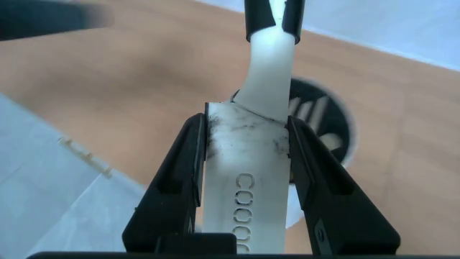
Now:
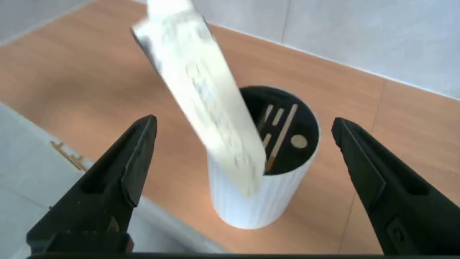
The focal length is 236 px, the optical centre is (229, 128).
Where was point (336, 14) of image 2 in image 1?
out of view
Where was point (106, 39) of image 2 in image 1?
[111, 28]
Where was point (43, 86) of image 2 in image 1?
[49, 80]
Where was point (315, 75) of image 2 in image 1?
[335, 60]
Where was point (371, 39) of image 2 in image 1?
[401, 18]
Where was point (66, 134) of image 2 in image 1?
[74, 130]
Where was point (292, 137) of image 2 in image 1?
[324, 136]
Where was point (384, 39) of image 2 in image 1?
[417, 16]
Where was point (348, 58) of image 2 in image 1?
[373, 40]
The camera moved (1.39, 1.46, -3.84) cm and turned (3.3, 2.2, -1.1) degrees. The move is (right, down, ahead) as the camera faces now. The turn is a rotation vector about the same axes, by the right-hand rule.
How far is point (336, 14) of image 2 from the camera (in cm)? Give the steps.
In image 1: out of view, so can't triangulate
Depth ≈ 62.5 cm
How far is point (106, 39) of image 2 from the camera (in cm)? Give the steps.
In image 1: (111, 28)
Lens distortion: small
Without the rotation = (111, 28) rotated by (-3.3, -2.2, 1.1) degrees = (104, 40)
Parallax in x = 104 - 106 = -2 px, too small to triangulate
Depth ≈ 84.5 cm
